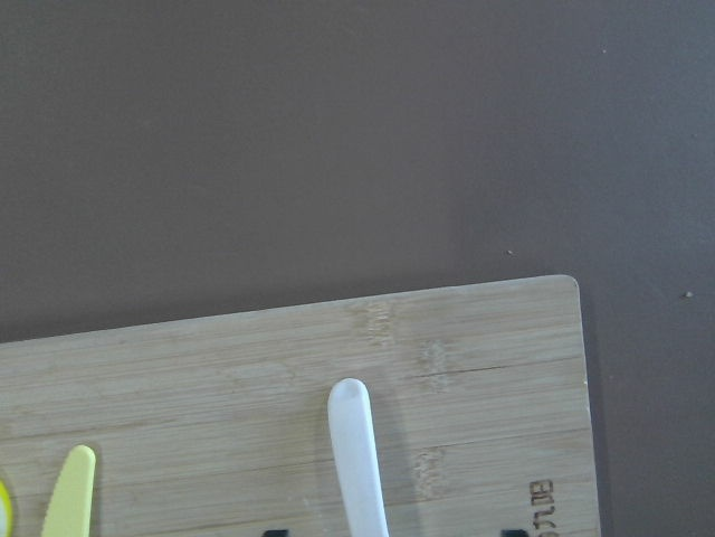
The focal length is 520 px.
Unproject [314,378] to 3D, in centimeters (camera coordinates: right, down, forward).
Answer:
(-1.8, 4.5, 21.6)

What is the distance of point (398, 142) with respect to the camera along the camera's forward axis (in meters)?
0.23

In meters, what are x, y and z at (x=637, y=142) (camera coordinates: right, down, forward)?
(0.123, -0.057, 0.229)

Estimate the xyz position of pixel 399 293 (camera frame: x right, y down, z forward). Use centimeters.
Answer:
(1.8, 1.0, 22.6)

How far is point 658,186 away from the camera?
0.23m

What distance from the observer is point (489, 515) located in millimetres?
221

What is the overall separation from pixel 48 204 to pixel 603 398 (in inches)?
10.22

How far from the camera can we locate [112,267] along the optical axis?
0.742 feet

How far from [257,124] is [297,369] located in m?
0.11

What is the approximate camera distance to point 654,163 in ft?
0.75

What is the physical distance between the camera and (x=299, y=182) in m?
0.23

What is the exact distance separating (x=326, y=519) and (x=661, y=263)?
0.18m

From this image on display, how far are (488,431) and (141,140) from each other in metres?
0.19

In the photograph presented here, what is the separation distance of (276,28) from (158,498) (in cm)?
20.5

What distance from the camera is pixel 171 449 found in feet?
0.71

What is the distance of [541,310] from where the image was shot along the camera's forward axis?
0.716 ft

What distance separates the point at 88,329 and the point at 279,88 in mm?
134

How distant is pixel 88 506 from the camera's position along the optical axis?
213 millimetres
